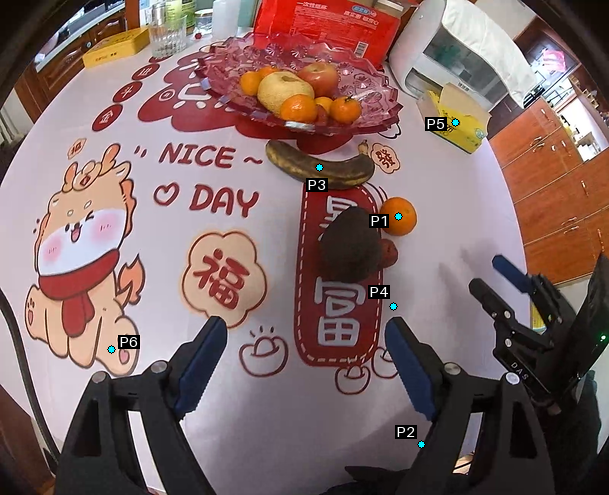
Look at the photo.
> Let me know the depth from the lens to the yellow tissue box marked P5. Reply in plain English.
The yellow tissue box marked P5 sits about 32.0 cm away.
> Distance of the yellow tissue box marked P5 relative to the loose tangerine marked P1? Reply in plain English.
29.7 cm
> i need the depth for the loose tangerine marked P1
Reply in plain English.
Roughly 23.6 cm.
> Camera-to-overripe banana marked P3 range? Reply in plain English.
About 22.9 cm.
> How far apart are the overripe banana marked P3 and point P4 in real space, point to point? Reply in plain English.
I get 16.8 cm.
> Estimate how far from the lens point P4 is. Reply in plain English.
Around 24.1 cm.
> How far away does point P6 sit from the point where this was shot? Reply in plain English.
It's roughly 15.8 cm from the lens.
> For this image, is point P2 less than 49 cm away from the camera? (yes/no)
yes
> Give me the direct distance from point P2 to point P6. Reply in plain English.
Just about 37.7 cm.
